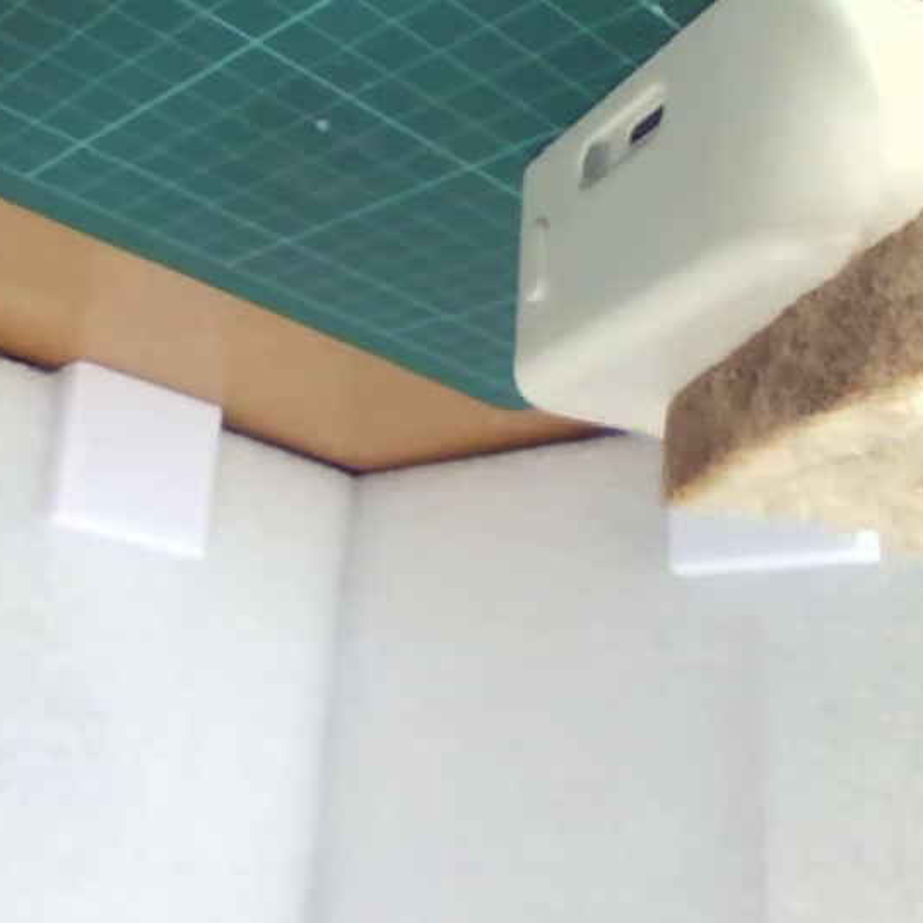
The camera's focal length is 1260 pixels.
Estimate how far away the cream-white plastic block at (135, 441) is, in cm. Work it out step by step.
Real size ≈ 6.8 cm
Edge pixels: (123, 542), (143, 379)
Size in the image = √((143 - 123)² + (542 - 379)²) = 164 px
Depth = focal length × real size / size in the image = 1260 × 6.8 / 164 = 52.2 cm
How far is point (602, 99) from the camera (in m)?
0.289
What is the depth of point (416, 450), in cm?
56.9
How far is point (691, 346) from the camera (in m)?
0.272
